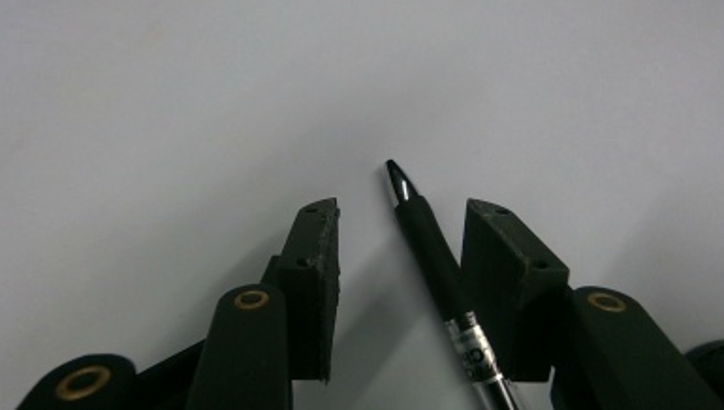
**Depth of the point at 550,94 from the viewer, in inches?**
6.4 in

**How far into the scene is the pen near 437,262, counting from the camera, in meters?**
0.125 m

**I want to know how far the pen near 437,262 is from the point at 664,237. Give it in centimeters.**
8.9 cm

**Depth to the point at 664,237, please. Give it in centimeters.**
14.5 cm

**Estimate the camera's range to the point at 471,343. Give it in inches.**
4.6 in

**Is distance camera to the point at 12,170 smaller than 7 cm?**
no

